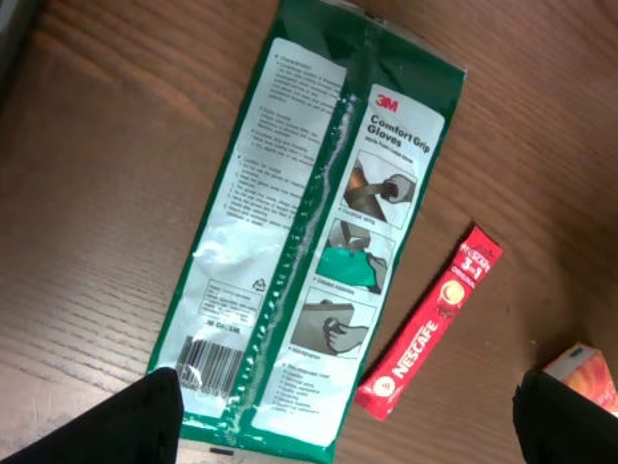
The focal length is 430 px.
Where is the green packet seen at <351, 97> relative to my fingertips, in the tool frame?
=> Right 0.2 inches, up 1.2 inches and forward 8.8 inches
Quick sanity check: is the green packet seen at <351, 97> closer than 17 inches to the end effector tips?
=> Yep
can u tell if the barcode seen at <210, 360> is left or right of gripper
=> Left
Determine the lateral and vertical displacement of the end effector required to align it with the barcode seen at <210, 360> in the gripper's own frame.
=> Left 3.3 inches and down 4.5 inches
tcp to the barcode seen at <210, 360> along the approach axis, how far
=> 5.4 inches
